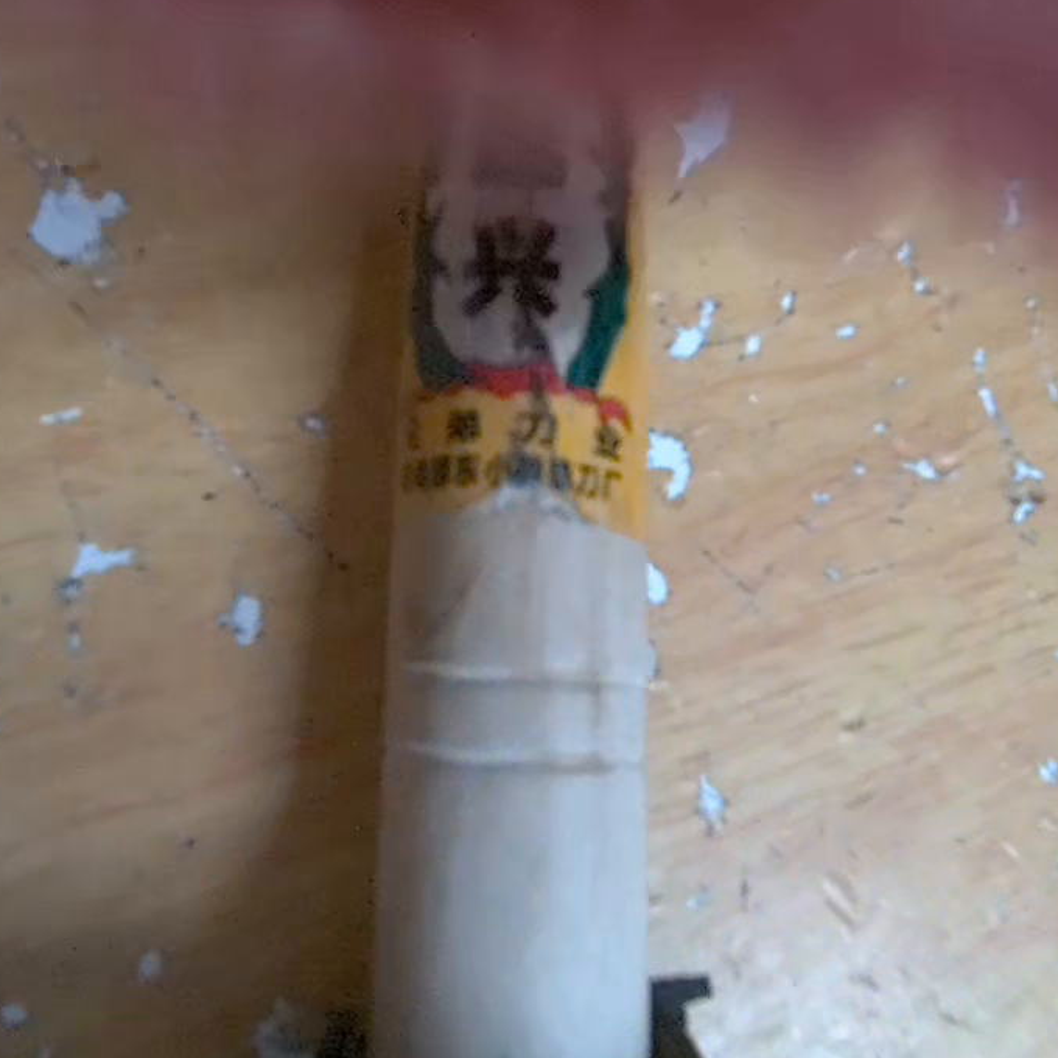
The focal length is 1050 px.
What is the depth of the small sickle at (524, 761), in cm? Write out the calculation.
Physical size ~ 2.2 cm
Edge pixels: (384, 763), (642, 760)
Apparent size = sqrt((642 - 384)**2 + (763 - 760)**2) = 258 px
Depth = focal length * physical size / apparent size = 1050 * 2.2 / 258 = 9.0 cm
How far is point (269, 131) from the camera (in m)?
0.11
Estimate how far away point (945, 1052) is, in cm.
11.4
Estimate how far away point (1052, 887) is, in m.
0.12
